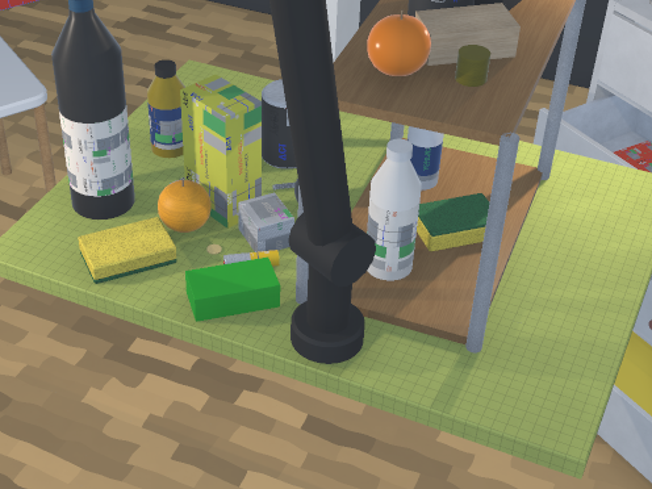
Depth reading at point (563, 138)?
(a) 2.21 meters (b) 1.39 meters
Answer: (a) 2.21 meters
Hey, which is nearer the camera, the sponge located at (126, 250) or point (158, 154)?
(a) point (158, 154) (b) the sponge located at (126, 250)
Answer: (b) the sponge located at (126, 250)
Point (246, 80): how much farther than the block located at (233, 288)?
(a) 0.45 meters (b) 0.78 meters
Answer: (a) 0.45 meters
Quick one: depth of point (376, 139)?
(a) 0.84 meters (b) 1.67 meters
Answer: (b) 1.67 meters
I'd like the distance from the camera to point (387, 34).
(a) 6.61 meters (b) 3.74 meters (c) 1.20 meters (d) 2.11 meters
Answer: (c) 1.20 meters
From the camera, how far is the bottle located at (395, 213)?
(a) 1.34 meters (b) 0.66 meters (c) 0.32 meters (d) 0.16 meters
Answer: (a) 1.34 meters
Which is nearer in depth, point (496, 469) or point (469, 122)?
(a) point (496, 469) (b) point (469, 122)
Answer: (b) point (469, 122)
